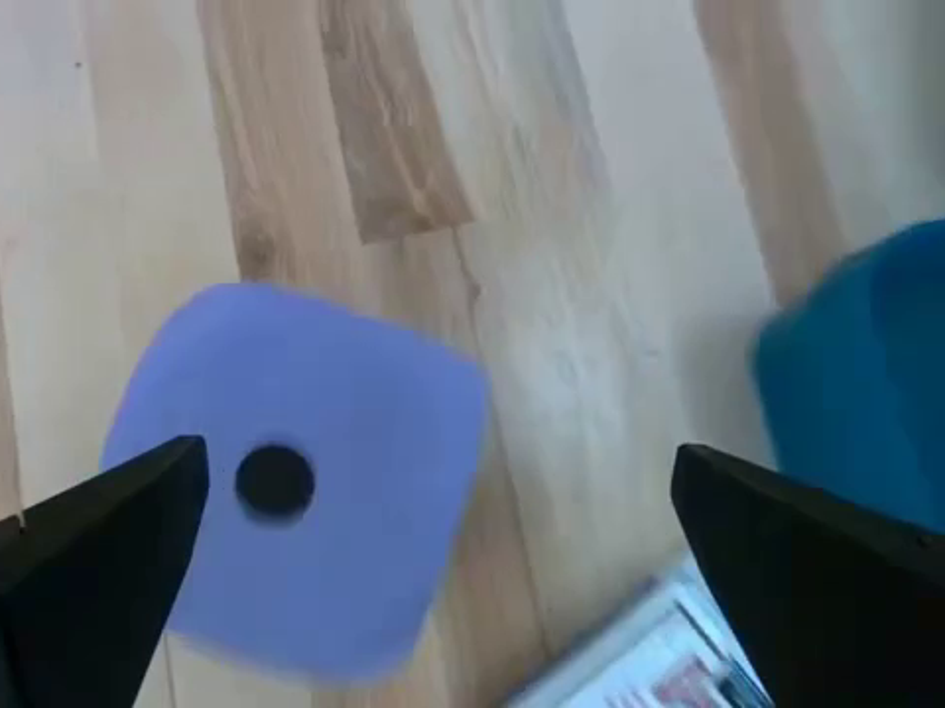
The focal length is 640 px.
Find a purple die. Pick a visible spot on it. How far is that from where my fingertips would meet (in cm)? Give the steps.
Where the fingertips would meet: pixel (443, 466), depth ≈ 10.9 cm
Purple die: pixel (278, 374), depth ≈ 13.5 cm
Forward = object depth - fingertip depth = 13.5 - 10.9 = 2.6 cm
Right of the fingertips ≈ -3.2 cm
Down from the fingertips ≈ -1.5 cm
Total distance = sqrt(forward^2 + right^2 + down^2) = sqrt(2.6^2 + (-3.2)^2 + (-1.5)^2) = 4.4 cm
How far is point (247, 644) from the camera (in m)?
0.13
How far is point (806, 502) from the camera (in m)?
0.08
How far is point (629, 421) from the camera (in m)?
0.21
